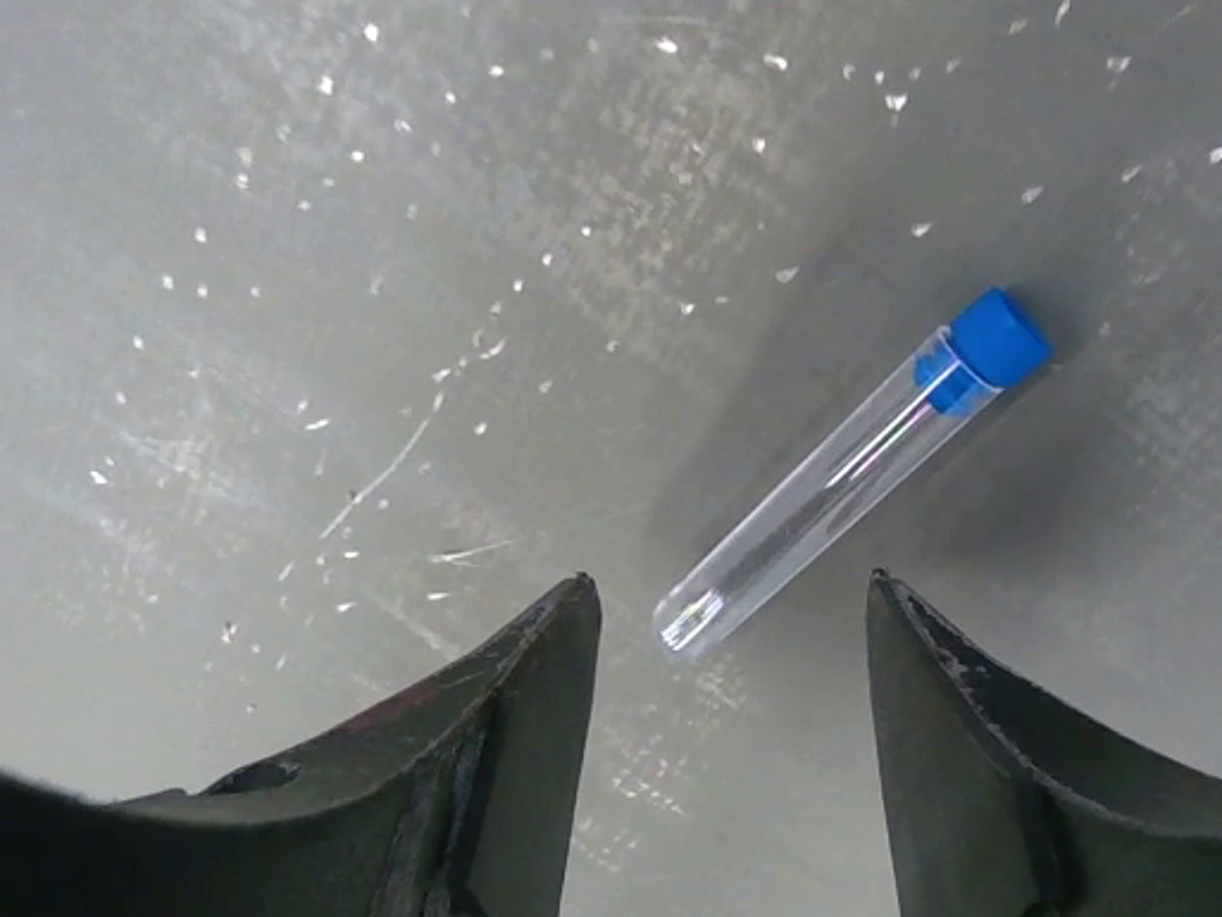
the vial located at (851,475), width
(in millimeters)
14 millimeters.
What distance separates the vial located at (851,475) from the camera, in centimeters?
15 centimeters.
